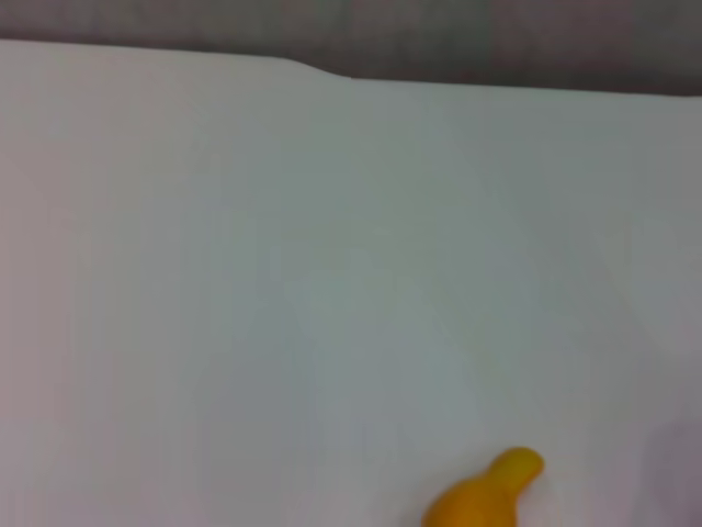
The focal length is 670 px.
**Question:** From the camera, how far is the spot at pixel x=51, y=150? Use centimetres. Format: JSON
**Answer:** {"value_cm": 38.8}

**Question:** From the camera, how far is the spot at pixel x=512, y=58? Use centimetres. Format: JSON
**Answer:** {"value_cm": 54.0}

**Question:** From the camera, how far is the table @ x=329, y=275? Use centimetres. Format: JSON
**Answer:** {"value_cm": 35.6}

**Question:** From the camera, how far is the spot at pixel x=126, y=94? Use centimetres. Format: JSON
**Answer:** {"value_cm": 43.5}

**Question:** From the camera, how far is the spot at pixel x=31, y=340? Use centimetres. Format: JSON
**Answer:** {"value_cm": 29.8}

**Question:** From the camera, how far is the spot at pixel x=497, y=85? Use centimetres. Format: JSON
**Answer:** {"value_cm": 56.1}

